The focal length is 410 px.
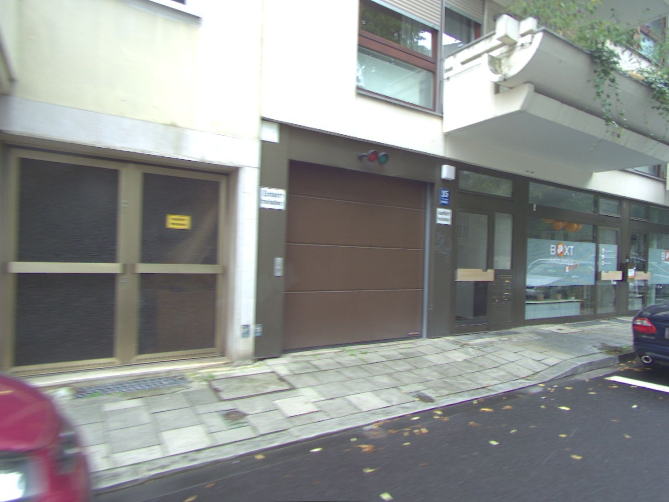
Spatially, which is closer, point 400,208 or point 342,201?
point 342,201

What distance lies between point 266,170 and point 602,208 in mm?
9313

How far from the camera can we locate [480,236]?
852cm

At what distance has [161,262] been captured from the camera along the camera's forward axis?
183 inches

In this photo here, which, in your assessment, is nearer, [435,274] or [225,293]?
[225,293]

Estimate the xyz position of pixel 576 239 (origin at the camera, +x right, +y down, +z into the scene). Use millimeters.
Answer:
(5252, -238, 9130)

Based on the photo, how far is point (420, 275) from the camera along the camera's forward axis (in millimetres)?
6753

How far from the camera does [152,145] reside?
4.26m

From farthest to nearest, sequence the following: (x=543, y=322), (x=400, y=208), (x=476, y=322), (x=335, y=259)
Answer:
(x=543, y=322) → (x=476, y=322) → (x=400, y=208) → (x=335, y=259)

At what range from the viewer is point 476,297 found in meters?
7.78

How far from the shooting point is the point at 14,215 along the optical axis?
3.86m

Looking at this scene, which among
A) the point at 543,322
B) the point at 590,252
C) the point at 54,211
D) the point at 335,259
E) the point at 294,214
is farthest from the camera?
the point at 590,252

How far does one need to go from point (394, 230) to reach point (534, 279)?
3706mm

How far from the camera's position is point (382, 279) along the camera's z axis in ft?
20.9

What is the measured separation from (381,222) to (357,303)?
125cm

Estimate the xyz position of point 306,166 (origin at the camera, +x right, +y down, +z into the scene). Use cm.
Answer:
(-39, -111, 563)

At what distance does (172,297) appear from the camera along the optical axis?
15.5ft

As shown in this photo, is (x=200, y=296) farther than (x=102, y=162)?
Yes

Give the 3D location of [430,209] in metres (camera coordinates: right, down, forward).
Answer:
(1.55, -0.64, 6.68)

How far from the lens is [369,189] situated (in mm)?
6276

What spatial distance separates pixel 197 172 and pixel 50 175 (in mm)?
1463

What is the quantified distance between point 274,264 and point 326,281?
1.04m

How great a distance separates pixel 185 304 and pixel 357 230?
2.62 metres
